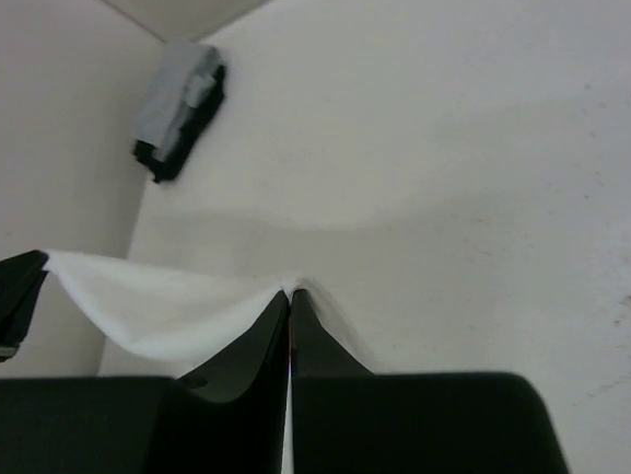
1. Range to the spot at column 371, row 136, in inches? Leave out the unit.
17.8
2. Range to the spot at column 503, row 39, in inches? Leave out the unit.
15.0
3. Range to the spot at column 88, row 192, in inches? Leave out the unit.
30.3
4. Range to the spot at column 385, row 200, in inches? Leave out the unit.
16.5
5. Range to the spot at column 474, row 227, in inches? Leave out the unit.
13.9
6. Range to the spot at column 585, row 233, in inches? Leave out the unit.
11.8
